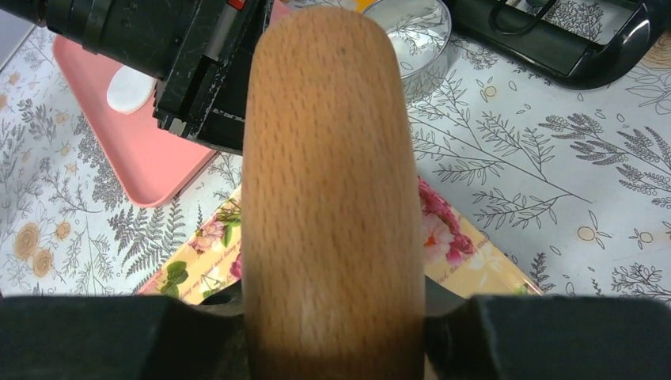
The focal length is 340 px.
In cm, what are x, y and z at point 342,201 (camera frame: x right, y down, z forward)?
(0.1, 0.1, 5.1)

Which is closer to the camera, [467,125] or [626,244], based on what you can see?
[626,244]

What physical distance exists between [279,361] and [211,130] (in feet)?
0.62

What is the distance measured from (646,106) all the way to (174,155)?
13.90 inches

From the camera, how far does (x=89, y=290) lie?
317 millimetres

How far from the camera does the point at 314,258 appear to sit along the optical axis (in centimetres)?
4.9

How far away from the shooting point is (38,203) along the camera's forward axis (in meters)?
0.37

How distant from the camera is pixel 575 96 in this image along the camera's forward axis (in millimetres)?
214

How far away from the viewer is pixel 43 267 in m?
0.35

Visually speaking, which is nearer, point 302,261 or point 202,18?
point 302,261

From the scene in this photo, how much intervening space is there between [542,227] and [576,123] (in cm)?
6.9

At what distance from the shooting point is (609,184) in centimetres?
19.7

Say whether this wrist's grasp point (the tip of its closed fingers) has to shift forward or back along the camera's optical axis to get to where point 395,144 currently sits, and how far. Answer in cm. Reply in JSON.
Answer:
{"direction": "back", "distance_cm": 9.3}

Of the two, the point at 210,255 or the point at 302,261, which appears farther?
the point at 210,255

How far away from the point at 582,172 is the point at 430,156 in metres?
0.09

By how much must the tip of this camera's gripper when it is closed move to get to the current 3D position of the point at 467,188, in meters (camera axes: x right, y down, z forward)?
(0.085, -0.022, 0.074)

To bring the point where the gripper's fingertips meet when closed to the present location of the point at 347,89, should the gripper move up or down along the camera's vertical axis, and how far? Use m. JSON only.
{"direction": "up", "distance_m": 0.035}

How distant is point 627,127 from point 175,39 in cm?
26.0

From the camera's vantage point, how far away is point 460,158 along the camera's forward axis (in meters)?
0.23

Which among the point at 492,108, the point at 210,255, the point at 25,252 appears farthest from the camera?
the point at 25,252

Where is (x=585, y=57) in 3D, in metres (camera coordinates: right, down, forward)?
(0.144, -0.080, 0.197)

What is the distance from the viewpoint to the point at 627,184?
0.636 ft

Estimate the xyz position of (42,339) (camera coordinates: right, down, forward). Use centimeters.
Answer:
(-2.8, 1.3, 3.1)

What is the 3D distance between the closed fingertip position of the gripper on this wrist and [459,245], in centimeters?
10.2

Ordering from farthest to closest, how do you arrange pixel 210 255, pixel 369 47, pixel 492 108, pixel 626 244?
pixel 210 255, pixel 492 108, pixel 626 244, pixel 369 47

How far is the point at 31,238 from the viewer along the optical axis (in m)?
0.36

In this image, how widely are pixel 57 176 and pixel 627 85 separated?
1.692 feet
